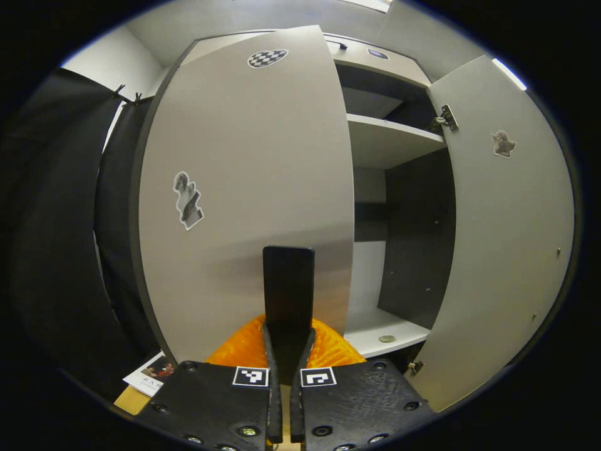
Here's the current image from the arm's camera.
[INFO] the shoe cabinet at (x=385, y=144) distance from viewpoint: 0.340 m.
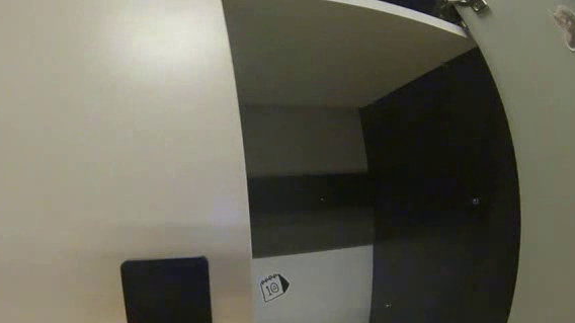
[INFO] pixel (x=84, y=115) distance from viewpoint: 0.122 m.
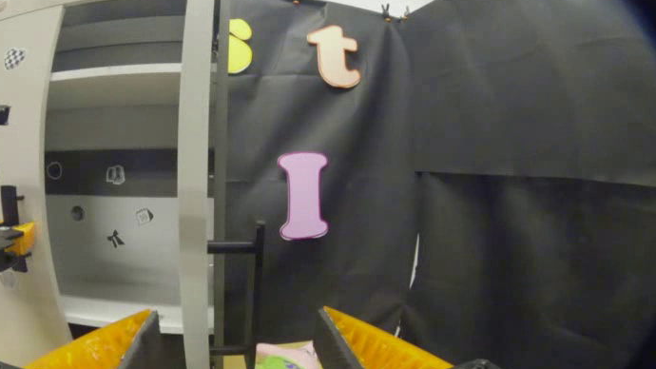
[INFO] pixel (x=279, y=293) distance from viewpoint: 0.995 m.
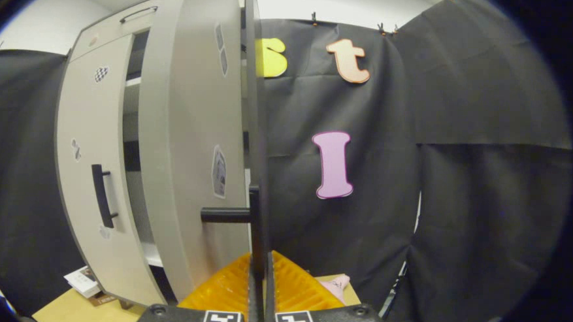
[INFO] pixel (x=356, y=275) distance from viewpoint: 0.945 m.
